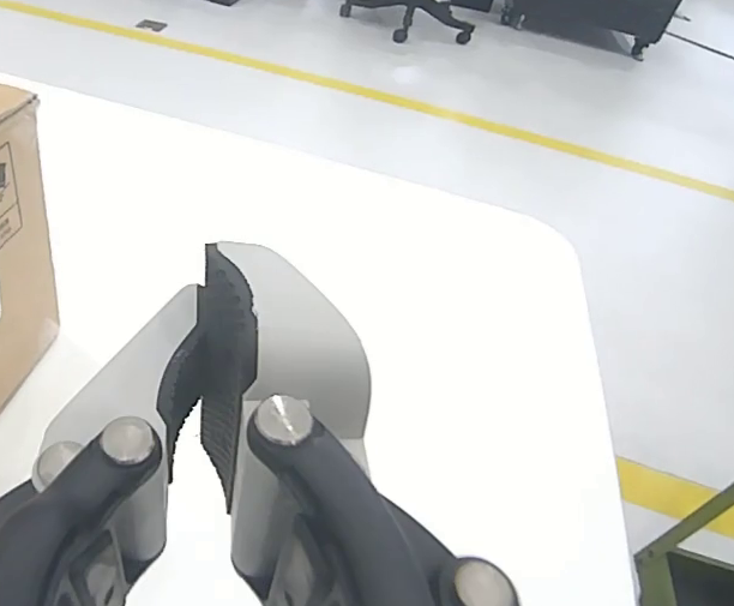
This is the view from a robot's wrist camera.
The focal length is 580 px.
(1) Need the closer of point 197,473 and the worktop at 426,303 to the camera.
Solution: I'd say point 197,473.
(2) Need the closer of point 731,604 and point 280,225 to the camera.
Solution: I'd say point 280,225.
(3) Need the closer of point 683,105 and point 570,435 to the camera.
Solution: I'd say point 570,435.
(4) Need the closer of point 25,457 and point 488,391 to the camera.
Solution: I'd say point 25,457.
(5) what's the real distance the worktop at 426,303 to point 197,473
Use centimetres. Roughly is fine.
Solution: It's about 23 cm.
(6) Measure point 731,604 to point 25,457, straight line. Use centimetres. Roughly is fine.
Solution: Looks like 111 cm.
